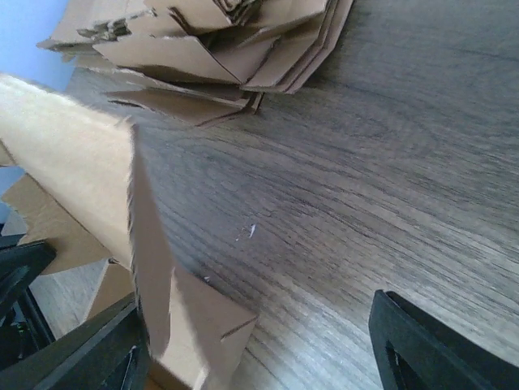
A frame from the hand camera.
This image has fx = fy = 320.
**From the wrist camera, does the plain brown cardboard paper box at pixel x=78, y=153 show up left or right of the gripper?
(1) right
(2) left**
2

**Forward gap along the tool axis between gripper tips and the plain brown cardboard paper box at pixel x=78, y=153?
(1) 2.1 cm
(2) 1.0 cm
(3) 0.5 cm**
1

